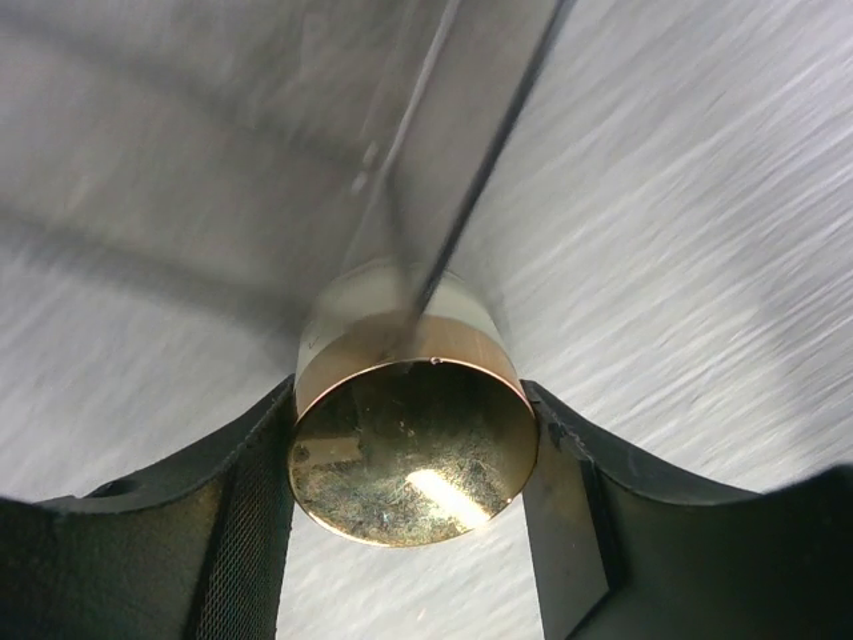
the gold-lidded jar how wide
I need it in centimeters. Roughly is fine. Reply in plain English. Close to 5 cm.
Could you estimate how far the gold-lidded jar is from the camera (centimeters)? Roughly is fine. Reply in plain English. It's about 11 cm away.
